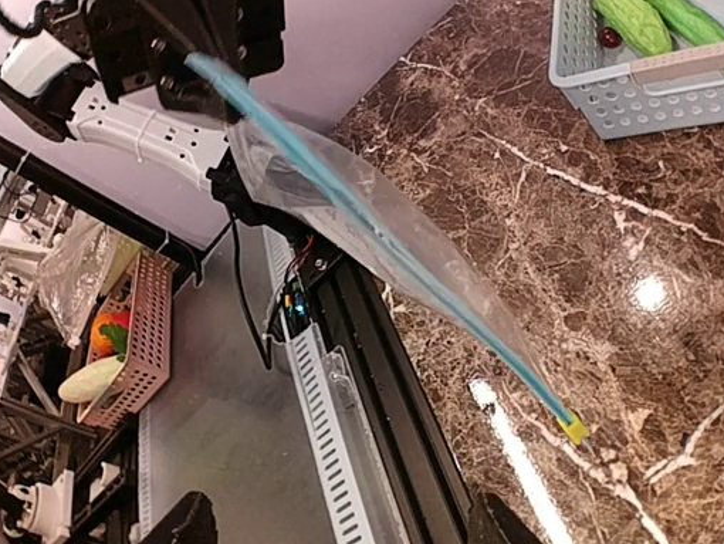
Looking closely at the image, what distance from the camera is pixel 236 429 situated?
0.533m

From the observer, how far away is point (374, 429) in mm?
395

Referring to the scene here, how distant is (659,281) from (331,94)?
21.83 inches

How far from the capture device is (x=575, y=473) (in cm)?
26.8

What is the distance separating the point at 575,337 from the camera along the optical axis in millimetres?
311

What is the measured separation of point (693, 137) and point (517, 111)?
0.186 m

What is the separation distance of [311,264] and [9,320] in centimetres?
380.0

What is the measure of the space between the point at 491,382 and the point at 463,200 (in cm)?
18.1

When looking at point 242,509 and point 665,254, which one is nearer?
point 665,254

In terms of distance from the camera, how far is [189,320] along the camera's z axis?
75.8 centimetres

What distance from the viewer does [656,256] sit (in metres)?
0.291

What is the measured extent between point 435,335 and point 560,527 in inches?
7.42

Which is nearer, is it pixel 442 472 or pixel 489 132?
pixel 442 472

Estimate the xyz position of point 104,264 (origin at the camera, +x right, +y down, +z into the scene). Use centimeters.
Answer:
(-46.3, -1.3, 79.2)

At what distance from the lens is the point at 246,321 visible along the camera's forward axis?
0.624 meters

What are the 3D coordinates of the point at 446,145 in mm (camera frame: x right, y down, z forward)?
(90, -134, 501)

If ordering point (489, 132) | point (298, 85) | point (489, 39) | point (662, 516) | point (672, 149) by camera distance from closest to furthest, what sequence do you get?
point (662, 516) < point (672, 149) < point (489, 132) < point (489, 39) < point (298, 85)

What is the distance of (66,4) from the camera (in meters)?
0.261

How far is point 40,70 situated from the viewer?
0.373 metres

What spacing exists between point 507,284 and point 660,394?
0.152 meters

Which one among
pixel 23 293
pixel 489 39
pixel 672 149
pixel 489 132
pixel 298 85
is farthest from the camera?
pixel 23 293

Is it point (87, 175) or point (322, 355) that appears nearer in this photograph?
point (322, 355)

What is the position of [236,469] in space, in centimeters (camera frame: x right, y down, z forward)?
(-13.9, 22.1, 50.1)
